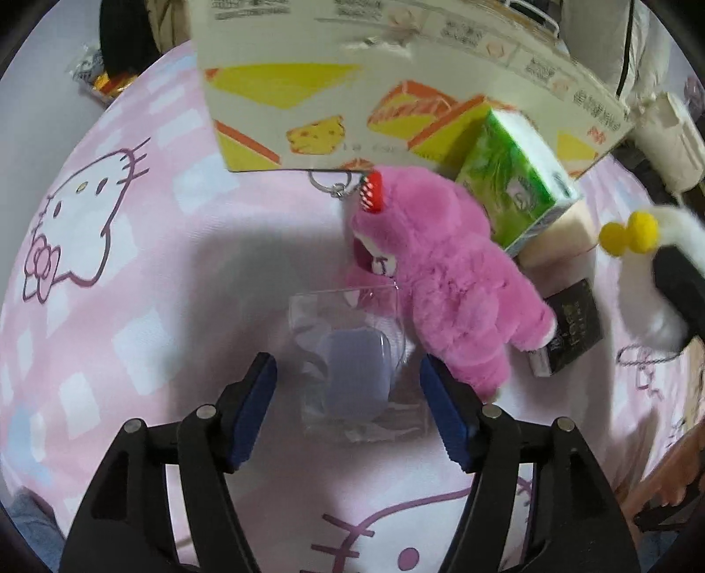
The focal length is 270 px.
Order the spot at pixel (535, 323) and the spot at pixel (272, 143) by distance to the camera: which is closest?
(A) the spot at pixel (272, 143)
(B) the spot at pixel (535, 323)
(B) the spot at pixel (535, 323)
What's the distance between the spot at pixel (359, 318) and the spot at pixel (147, 226)?
(A) 7.5 cm
(B) 13.0 cm
(B) 13.0 cm
Now determine: the spot at pixel (359, 318) or the spot at pixel (491, 333), which is farther from the camera?
(A) the spot at pixel (359, 318)
(B) the spot at pixel (491, 333)
(A) the spot at pixel (359, 318)
Which of the spot at pixel (147, 226) and the spot at pixel (261, 475) is at the greater distance from the camera?
(A) the spot at pixel (261, 475)
(B) the spot at pixel (147, 226)
(B) the spot at pixel (147, 226)
What's the 3D distance the spot at pixel (372, 439) to the spot at pixel (261, 475)?
(A) 5.5 cm
(B) 10.0 cm
(A) 5.5 cm
What's the range from the camera to the spot at pixel (372, 439)?
(A) 38.7 cm
(B) 25.6 cm
(C) 11.2 cm
(D) 16.9 cm
(C) 11.2 cm
How far is the spot at pixel (272, 143) located from the spot at pixel (491, 333)?
(A) 100.3 cm
(B) 25.5 cm
(C) 50.6 cm
(D) 12.9 cm
(D) 12.9 cm
